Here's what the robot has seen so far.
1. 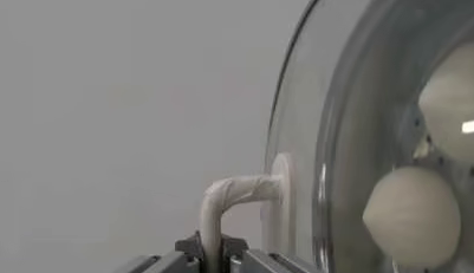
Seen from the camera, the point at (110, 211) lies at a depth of 51.0 cm.
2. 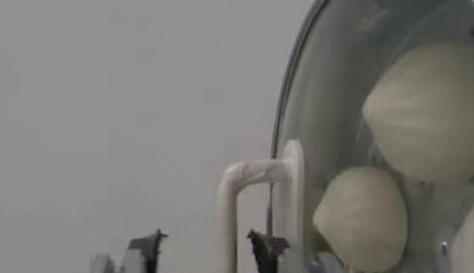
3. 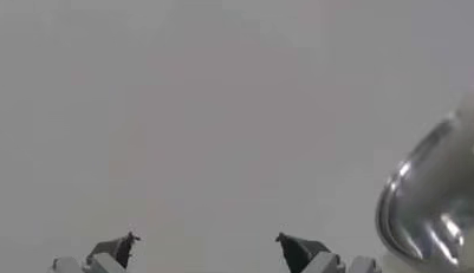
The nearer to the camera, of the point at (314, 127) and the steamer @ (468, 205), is the steamer @ (468, 205).
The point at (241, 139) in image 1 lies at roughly 56.1 cm from the camera.
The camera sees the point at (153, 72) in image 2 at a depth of 52.4 cm.
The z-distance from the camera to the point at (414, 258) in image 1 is 29.3 cm.
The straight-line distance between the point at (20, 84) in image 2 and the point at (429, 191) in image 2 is 48.1 cm.
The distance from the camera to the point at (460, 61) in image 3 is 63.3 cm.
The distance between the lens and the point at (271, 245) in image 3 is 65.3 cm.
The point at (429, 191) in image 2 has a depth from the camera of 25.6 cm.
